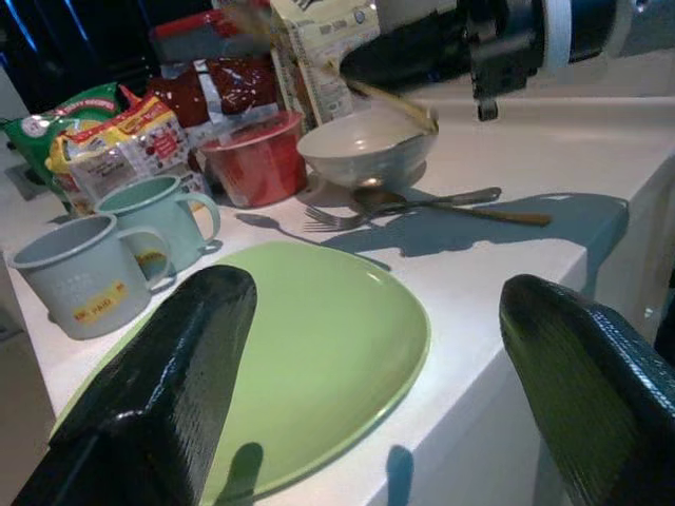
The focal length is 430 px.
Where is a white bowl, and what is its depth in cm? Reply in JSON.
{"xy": [360, 158], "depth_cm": 39.9}
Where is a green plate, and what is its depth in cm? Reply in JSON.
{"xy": [366, 318], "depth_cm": 28.9}
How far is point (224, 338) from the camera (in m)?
0.081
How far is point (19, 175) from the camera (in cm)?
96.0
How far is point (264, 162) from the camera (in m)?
0.478
